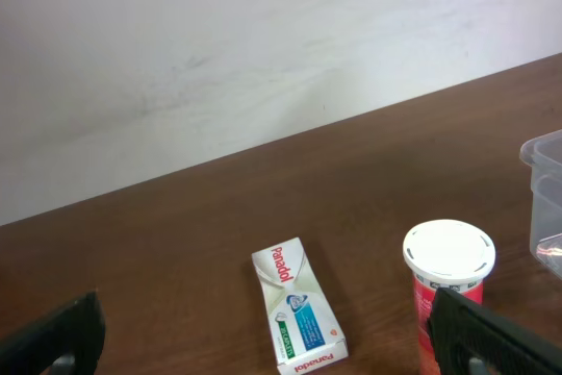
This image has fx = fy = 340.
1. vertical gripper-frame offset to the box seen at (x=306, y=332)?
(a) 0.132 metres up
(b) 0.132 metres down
b
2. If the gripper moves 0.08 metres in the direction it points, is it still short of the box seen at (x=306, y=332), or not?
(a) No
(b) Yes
b
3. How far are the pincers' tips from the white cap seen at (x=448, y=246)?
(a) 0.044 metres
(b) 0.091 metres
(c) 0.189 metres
b
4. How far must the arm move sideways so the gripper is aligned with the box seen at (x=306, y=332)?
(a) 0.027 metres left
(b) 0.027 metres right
b
